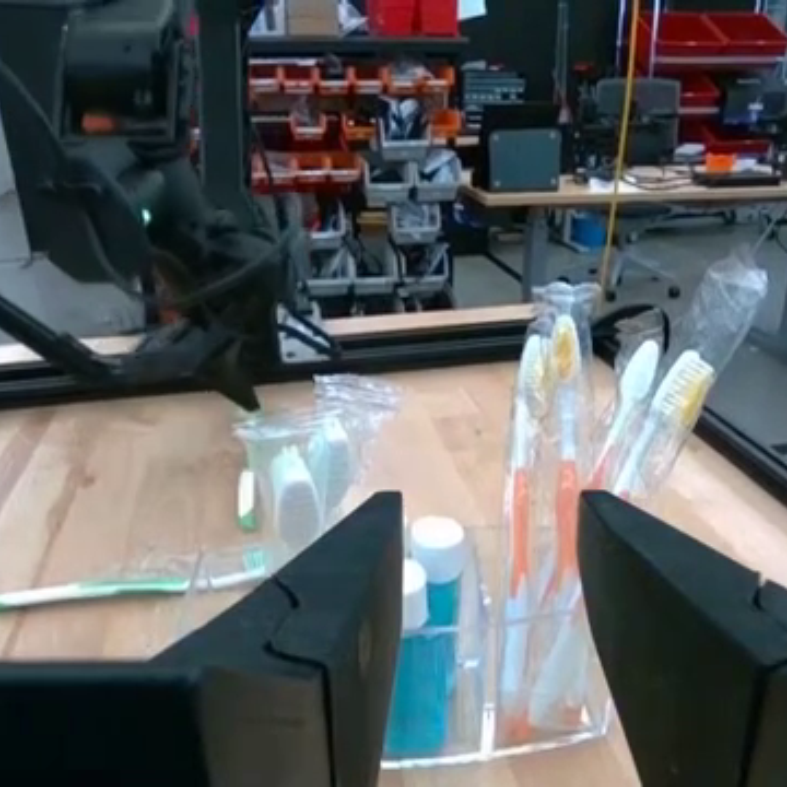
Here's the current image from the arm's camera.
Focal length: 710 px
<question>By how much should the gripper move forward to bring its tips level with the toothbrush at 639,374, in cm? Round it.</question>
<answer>22 cm</answer>
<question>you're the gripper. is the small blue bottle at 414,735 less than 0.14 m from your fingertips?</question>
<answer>No</answer>
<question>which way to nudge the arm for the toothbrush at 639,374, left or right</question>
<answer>Right</answer>
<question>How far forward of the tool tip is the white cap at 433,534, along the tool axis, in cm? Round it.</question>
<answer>17 cm</answer>
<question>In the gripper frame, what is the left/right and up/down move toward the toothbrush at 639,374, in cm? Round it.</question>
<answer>9 cm right, then 5 cm down</answer>
